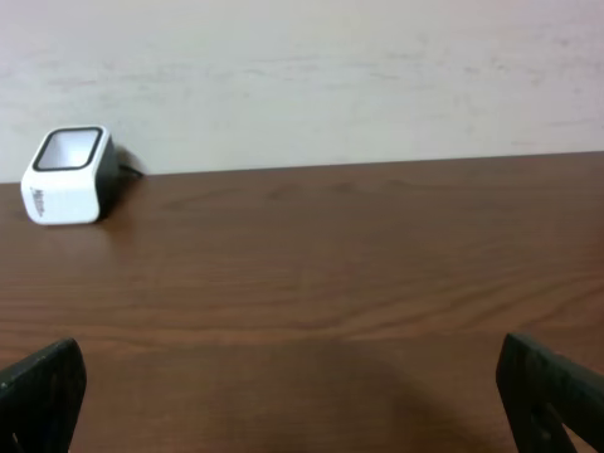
* **gripper lateral delta to the scanner (m; count right as positive):** -0.24
* **lens-to-scanner distance (m):** 0.45
